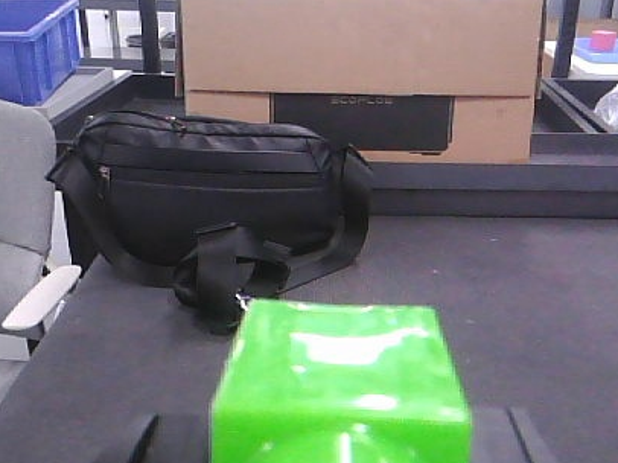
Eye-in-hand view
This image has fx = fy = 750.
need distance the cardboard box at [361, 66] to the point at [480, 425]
about 0.885 m

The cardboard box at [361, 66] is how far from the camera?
about 0.951 m

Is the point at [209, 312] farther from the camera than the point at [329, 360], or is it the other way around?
the point at [209, 312]

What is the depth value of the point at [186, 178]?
about 0.838 m

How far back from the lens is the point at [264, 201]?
about 0.853 m

